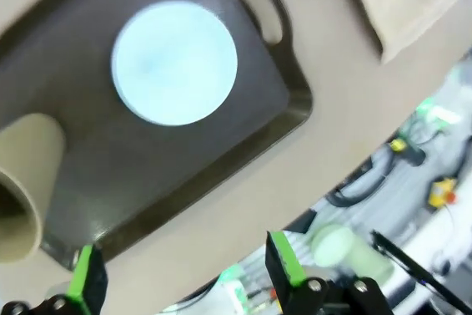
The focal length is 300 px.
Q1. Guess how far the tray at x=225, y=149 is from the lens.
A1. ~374 millimetres

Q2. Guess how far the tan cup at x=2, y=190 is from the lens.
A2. ~241 millimetres

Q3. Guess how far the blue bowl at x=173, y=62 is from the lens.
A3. ~267 millimetres

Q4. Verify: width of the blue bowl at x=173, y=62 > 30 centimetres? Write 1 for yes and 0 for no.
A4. 0

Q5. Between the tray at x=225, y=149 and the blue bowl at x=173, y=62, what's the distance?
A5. ~144 millimetres

